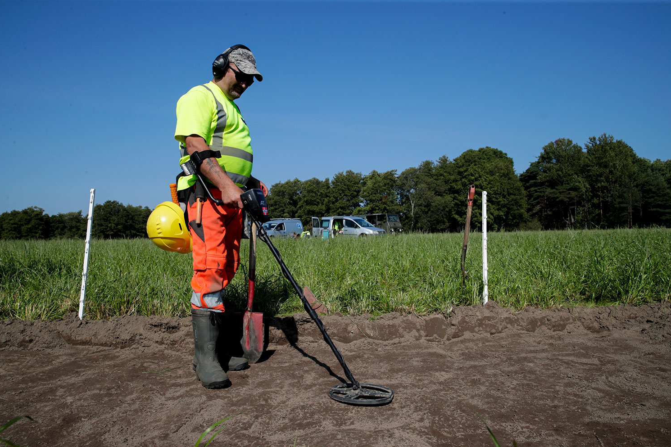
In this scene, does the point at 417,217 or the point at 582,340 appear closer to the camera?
the point at 582,340

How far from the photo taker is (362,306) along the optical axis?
12.5ft

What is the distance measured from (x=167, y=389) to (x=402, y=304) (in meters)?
2.25

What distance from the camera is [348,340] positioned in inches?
131

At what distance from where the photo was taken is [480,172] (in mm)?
52852

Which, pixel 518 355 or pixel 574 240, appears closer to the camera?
pixel 518 355

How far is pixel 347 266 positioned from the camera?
16.9 feet

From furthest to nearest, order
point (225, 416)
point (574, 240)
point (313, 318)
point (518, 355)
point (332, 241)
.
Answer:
point (332, 241) → point (574, 240) → point (518, 355) → point (313, 318) → point (225, 416)

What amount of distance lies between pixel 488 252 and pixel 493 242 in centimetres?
176

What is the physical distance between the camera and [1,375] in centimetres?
256

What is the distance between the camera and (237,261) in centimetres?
288

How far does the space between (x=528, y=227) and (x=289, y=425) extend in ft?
158

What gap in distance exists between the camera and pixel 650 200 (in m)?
32.5

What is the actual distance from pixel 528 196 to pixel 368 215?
49.1 metres

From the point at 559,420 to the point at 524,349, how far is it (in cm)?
119

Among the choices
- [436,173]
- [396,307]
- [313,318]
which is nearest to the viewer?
[313,318]

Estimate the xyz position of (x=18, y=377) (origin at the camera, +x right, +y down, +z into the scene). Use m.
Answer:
(-2.11, 1.03, 2.52)

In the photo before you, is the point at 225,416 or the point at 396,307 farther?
the point at 396,307

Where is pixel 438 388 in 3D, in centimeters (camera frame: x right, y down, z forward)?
(61, 98, 224)

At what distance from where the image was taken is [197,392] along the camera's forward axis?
227 centimetres

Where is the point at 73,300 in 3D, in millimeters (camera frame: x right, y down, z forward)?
(-2729, 807, 3937)

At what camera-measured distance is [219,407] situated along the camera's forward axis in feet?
6.70

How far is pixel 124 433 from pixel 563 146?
73.7 metres
